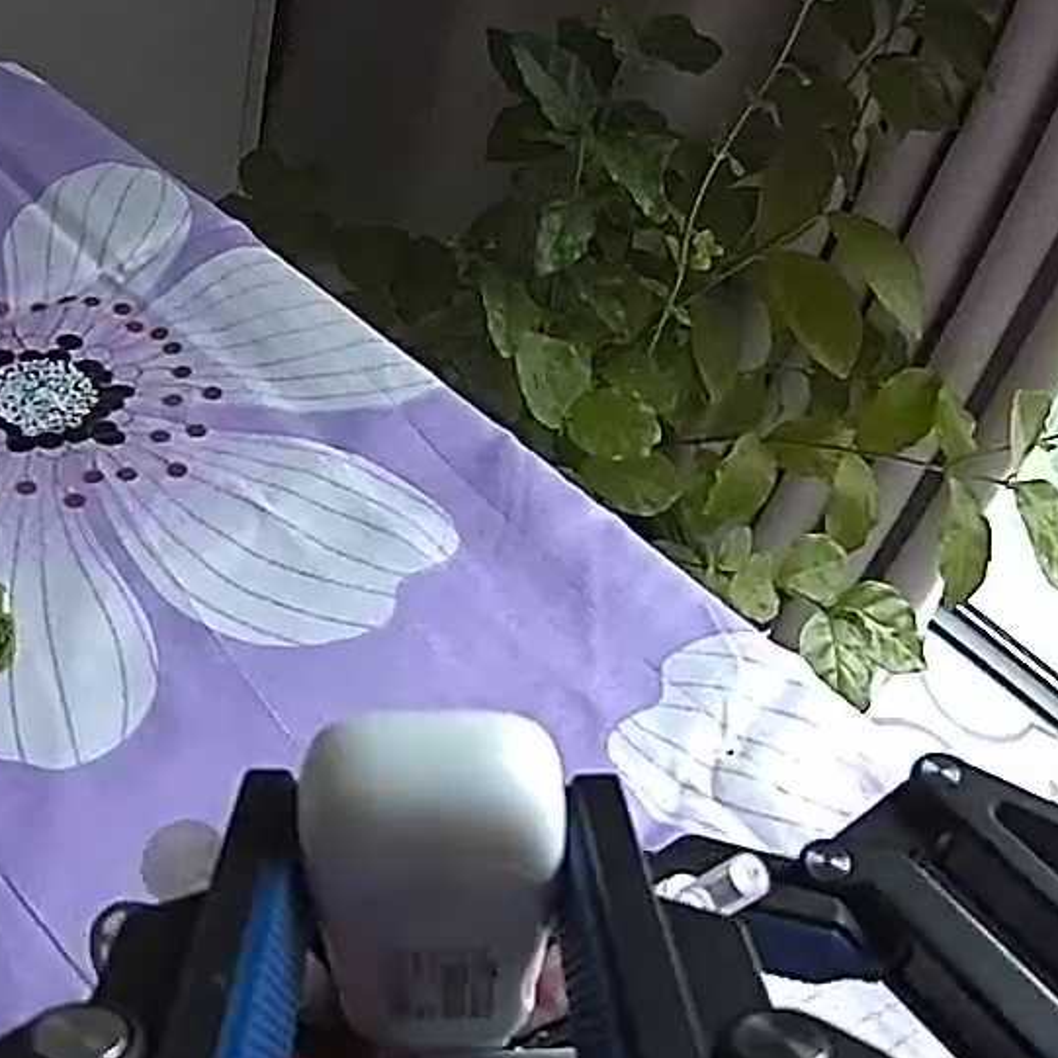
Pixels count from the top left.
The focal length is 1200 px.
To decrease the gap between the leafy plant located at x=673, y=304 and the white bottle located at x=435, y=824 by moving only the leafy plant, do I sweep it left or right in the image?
Left

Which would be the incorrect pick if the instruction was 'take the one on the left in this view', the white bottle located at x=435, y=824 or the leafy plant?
The leafy plant

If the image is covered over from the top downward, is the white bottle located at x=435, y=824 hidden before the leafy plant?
No

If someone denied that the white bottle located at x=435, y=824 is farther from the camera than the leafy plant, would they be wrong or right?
Right

